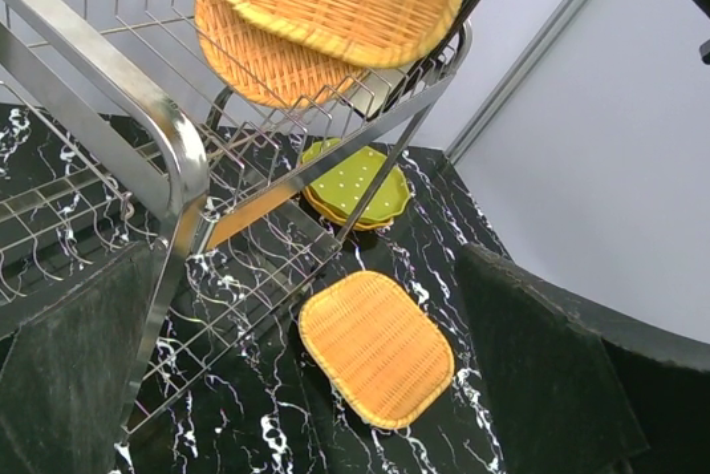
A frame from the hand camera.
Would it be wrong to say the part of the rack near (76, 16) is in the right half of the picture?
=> yes
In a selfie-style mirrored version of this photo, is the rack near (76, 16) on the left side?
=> no
